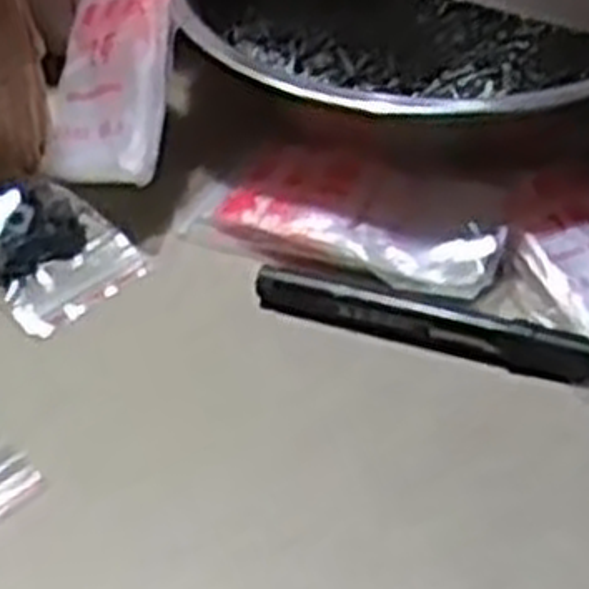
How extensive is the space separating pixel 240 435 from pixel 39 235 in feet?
0.461

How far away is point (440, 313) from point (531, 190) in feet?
0.250

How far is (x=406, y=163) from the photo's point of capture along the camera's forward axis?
557mm

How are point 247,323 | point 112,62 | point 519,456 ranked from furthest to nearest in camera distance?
point 112,62 > point 247,323 > point 519,456

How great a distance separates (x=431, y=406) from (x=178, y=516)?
98 mm

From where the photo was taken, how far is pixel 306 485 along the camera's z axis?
1.519 feet

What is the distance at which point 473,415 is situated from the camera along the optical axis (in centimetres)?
47.8

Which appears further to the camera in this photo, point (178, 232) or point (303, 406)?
point (178, 232)

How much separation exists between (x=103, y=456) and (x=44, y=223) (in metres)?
0.127

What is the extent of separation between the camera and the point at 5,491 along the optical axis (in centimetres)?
46.7

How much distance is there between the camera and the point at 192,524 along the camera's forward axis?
454mm

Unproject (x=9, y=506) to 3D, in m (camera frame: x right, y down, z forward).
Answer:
(-0.098, 0.072, 0.463)

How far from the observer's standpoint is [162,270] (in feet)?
1.784

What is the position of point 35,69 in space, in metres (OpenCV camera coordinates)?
(-0.114, -0.100, 0.582)

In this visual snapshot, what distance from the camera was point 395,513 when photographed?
1.499 feet

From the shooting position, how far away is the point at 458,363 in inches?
19.43

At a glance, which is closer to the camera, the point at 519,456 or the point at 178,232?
the point at 519,456

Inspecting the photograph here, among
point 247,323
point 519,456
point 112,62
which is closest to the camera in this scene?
point 519,456

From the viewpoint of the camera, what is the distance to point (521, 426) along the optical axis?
1.559 ft

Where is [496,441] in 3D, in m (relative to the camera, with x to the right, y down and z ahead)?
(0.071, 0.052, 0.472)

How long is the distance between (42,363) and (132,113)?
0.118m

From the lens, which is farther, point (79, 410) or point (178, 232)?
point (178, 232)

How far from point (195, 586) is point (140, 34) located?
0.804 feet
